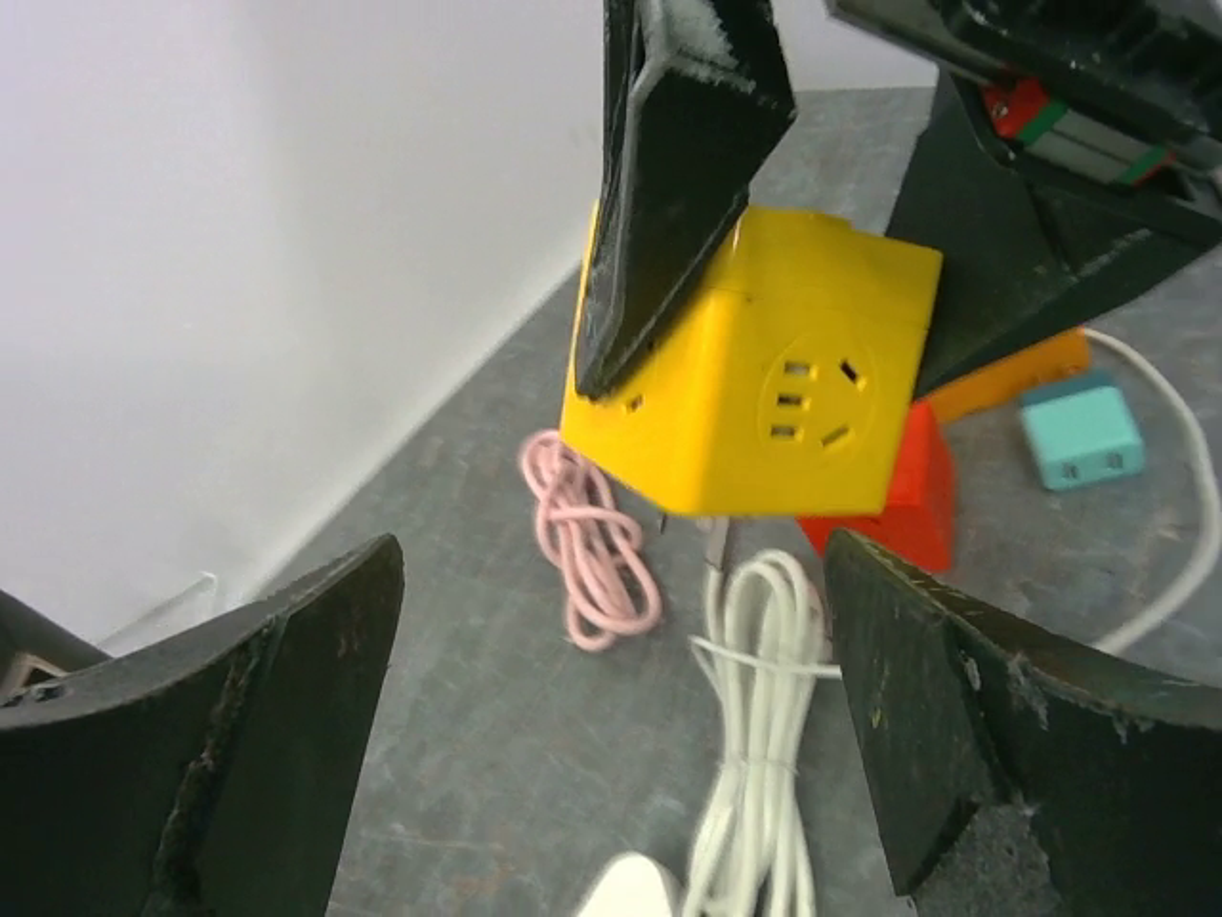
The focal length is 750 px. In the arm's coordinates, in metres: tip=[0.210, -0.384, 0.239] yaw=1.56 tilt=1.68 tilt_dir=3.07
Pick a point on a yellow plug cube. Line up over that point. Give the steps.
Yellow plug cube: pixel (766, 409)
Going straight down, the gripper lands at: (906, 881)
Offset right in the image ≈ 0.037 m (measured in the arm's xy plane; from this camera angle, the point appears left of the landing spot)
Offset up in the image ≈ 0.015 m
Image right, in the arm's axes = (cos(yaw), sin(yaw)) = (cos(1.56), sin(1.56)) = (0.011, 1.000)
Image up, in the arm's axes = (-sin(yaw), cos(yaw)) = (-1.000, 0.011)
Move = offset right · image right + offset up · image up = 0.037 · (0.011, 1.000) + 0.015 · (-1.000, 0.011) = (-0.015, 0.037) m
Goal = tip + move = (0.210, -0.384) + (-0.015, 0.037) = (0.195, -0.347) m
Distance to move = √((-0.015)² + 0.037²) = 0.040 m
Lined up before the move (within 0.02 m)? 0.040 ≥ 0.02, so no
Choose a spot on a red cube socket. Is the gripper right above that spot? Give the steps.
Red cube socket: pixel (913, 526)
Going straight down, the gripper lands at: (906, 881)
Offset right in the image ≈ 0.049 m
Offset up in the image ≈ 0.122 m
Image right, in the arm's axes = (cos(yaw), sin(yaw)) = (cos(1.56), sin(1.56)) = (0.011, 1.000)
Image up, in the arm's axes = (-sin(yaw), cos(yaw)) = (-1.000, 0.011)
Move = offset right · image right + offset up · image up = 0.049 · (0.011, 1.000) + 0.122 · (-1.000, 0.011) = (-0.121, 0.050) m
Goal = tip + move = (0.210, -0.384) + (-0.121, 0.050) = (0.089, -0.334) m
Distance to move = √((-0.121)² + 0.050²) = 0.131 m
Lined up (within 0.02 m)? 0.131 ≥ 0.02, so no
